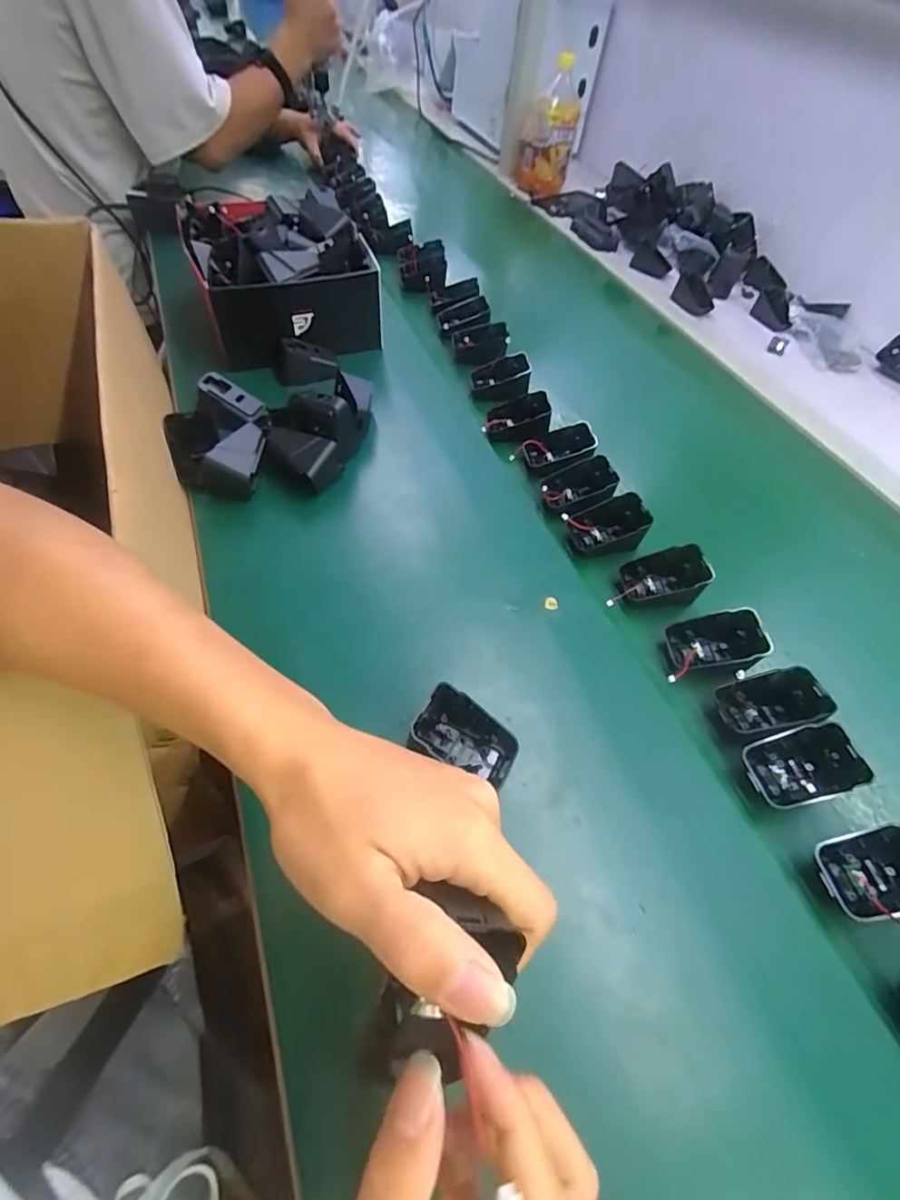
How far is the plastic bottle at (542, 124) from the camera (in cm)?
103.9
